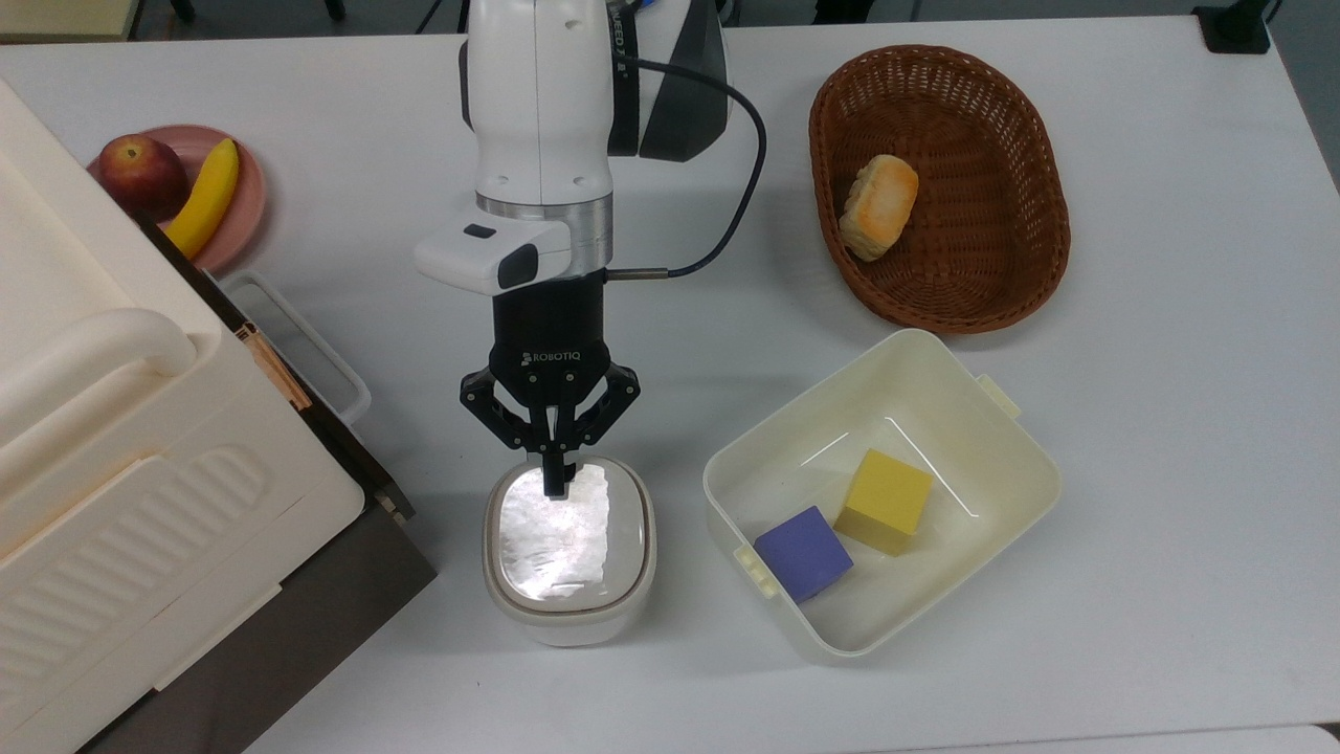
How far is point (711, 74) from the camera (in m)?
0.63
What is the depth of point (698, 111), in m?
0.63
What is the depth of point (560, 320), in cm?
60.6
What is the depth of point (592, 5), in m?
0.54
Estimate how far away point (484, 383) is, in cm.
65.1
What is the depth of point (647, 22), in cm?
62.7
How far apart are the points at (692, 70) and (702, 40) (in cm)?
2.1
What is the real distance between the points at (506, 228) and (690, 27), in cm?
19.4
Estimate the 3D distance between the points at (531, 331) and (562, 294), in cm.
3.3
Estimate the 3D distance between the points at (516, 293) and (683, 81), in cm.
18.0
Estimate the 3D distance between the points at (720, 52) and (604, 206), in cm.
14.4
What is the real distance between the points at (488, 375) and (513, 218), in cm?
12.9
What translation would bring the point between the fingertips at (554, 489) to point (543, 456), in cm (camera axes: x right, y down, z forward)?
-0.5, -2.7, -2.2
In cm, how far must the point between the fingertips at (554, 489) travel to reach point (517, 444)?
5.6
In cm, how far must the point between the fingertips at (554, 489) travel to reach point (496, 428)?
7.4
